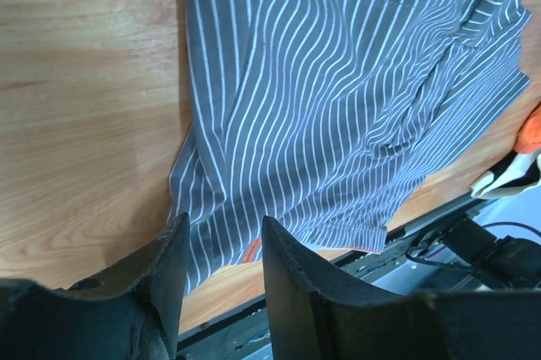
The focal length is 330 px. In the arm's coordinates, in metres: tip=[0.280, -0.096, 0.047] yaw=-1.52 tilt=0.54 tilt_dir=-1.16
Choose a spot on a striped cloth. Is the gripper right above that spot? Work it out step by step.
Striped cloth: at (349, 89)
Going straight down, the gripper lands at: (192, 177)
Offset right in the image ≈ 0.107 m
Offset up in the image ≈ 0.028 m
Image right, in the arm's axes = (cos(yaw), sin(yaw)) = (cos(-1.52), sin(-1.52)) = (0.051, -0.999)
Image up, in the arm's axes = (-sin(yaw), cos(yaw)) = (0.999, 0.051)
Move = offset right × image right + offset up × image up = 0.107 × (0.051, -0.999) + 0.028 × (0.999, 0.051) = (0.033, -0.105) m
Goal = tip + move = (0.280, -0.096) + (0.033, -0.105) = (0.313, -0.201) m
Length of the move = √(0.033² + (-0.105)²) = 0.110 m
Lined up (within 0.02 m)? 0.110 ≥ 0.02, so no
